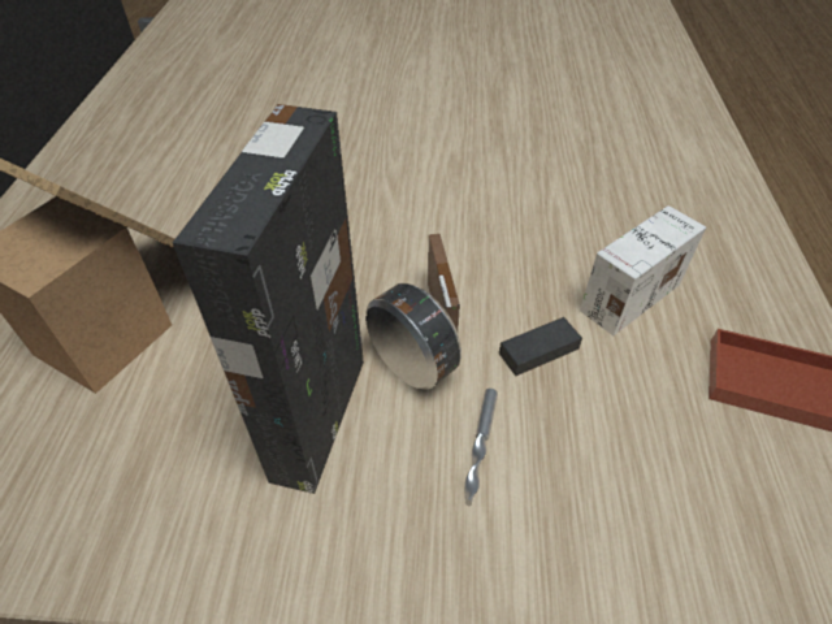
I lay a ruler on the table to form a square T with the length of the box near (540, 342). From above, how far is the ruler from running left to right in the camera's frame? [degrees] 64
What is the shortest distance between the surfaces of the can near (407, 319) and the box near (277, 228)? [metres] 0.01
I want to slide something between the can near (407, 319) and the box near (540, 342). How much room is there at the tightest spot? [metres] 0.05
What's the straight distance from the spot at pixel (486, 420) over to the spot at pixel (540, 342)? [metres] 0.09
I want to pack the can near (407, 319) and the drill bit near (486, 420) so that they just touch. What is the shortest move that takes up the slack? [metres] 0.03
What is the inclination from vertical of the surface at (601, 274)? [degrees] 0
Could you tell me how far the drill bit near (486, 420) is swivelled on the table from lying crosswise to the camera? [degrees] 76
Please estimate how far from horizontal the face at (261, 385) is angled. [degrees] 90
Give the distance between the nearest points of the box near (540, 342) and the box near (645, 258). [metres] 0.03
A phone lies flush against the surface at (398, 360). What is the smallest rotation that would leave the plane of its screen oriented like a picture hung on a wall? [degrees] 0
